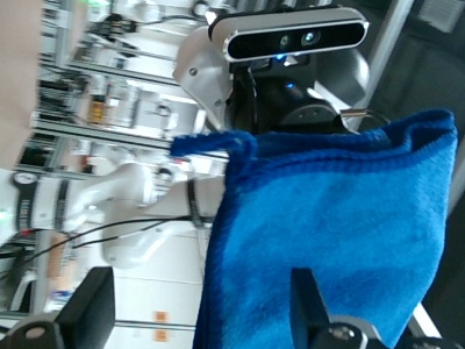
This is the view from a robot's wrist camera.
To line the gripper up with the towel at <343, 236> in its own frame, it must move 0.7 inches up.
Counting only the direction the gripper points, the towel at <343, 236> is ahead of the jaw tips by 1.1 inches.
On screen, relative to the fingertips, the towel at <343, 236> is higher.
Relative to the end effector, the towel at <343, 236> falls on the right.
